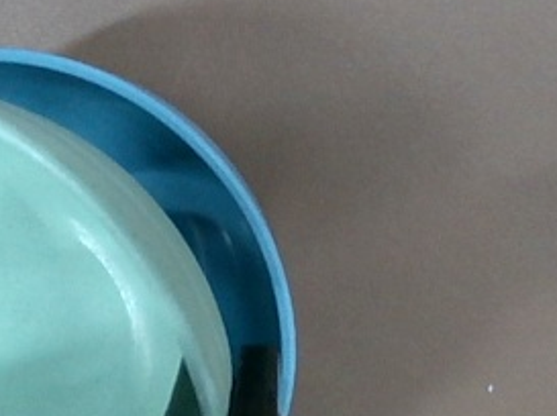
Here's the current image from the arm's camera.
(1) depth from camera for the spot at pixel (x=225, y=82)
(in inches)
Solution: The z-distance from the camera to the spot at pixel (x=225, y=82) is 8.5 in.
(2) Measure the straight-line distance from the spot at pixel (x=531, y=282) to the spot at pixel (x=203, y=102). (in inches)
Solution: The spot at pixel (x=531, y=282) and the spot at pixel (x=203, y=102) are 4.1 in apart.
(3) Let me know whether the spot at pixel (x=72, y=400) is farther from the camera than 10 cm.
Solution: yep
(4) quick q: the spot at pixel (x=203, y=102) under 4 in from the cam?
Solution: nope
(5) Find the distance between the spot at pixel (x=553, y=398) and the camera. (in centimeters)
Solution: The spot at pixel (x=553, y=398) sits 23.1 cm from the camera.
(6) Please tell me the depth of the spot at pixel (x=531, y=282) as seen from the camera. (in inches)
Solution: The z-distance from the camera to the spot at pixel (x=531, y=282) is 8.8 in.
